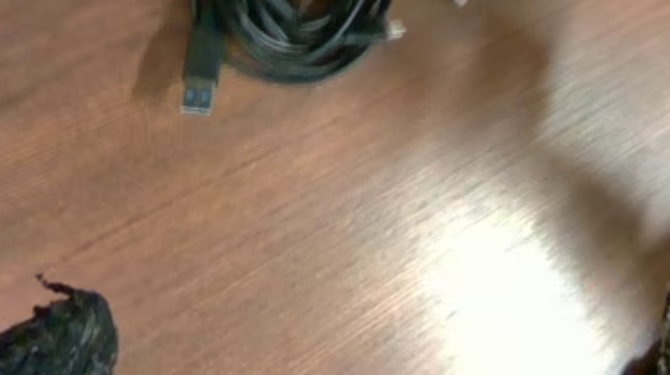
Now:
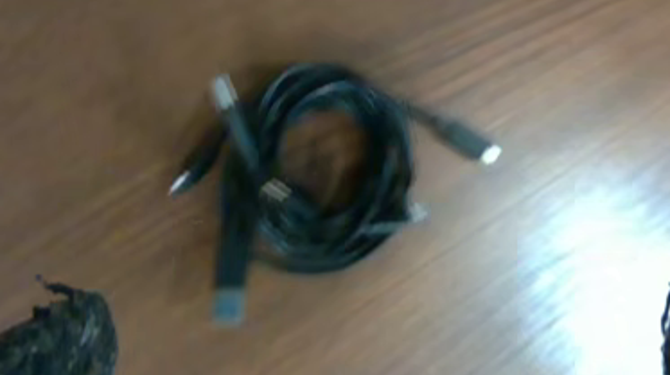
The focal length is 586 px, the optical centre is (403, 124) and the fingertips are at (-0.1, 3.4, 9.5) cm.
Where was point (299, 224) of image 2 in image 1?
[277, 21]
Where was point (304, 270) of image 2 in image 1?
[276, 76]
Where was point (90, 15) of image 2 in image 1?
out of view
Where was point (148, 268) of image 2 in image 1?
[116, 52]
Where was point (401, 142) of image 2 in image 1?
out of view
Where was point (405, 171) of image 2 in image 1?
out of view
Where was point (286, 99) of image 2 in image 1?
out of view
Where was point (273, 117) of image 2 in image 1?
out of view
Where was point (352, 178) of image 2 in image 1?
out of view
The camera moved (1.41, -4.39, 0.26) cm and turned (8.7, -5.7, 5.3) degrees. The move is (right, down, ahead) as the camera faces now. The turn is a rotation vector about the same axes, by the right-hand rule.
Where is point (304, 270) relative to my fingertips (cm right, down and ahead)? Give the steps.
In image 1: (276, 76)
Lens distortion: small
Without the rotation = (276, 76) rotated by (-8.7, 5.7, -5.3) degrees = (336, 174)
Parallax in y = 174 - 270 = -96 px
Pixels from centre = 174 - 124 = 50 px
Depth = (focal length · move down - pixels from centre · move ahead) / parallax = (586 · (-4.39) - 50 · 0.26) / (-96) = (-2572.54 - 13) / (-96) = -2585.54 / (-96) = 26.9 cm
Right of the camera = (x - centre x) · depth / focal length = (304 - 403) · 26.9 / 586 = -4.5 cm
Down from the camera = (y - centre y) · depth / focal length = (270 - 124) · 26.9 / 586 = 6.7 cm
Offset = (right, down, depth) - fingertips = (-4.5, 6.7, 26.9) - (-0.1, 3.4, 9.5) = (-4.4, 3.3, 17.4) cm
Between the fingers? no
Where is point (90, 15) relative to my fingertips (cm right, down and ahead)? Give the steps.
In image 1: out of view, so can't triangulate
Estimated depth ≈ 25.1 cm
Right of the camera = (x - centre x) · depth / focal length = (90 - 403) · 25.1 / 586 = -13.4 cm
Down from the camera = (y - centre y) · depth / focal length = (15 - 124) · 25.1 / 586 = -4.7 cm
Offset = (right, down, depth) - fingertips = (-13.4, -4.7, 25.1) - (-0.1, 3.4, 9.5) = (-13.3, -8.1, 15.6) cm
Between the fingers? no
